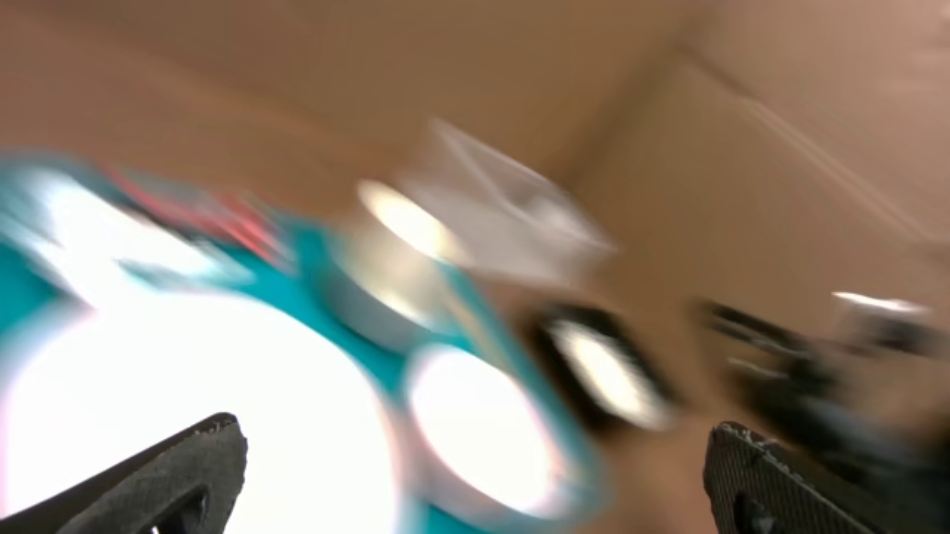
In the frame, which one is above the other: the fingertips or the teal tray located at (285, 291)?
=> the teal tray located at (285, 291)
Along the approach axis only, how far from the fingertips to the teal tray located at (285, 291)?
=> 250 mm
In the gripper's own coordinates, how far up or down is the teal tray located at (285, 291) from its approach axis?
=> down by 104 mm
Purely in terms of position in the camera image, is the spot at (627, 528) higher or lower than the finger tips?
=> lower
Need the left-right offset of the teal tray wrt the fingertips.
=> left by 145 mm
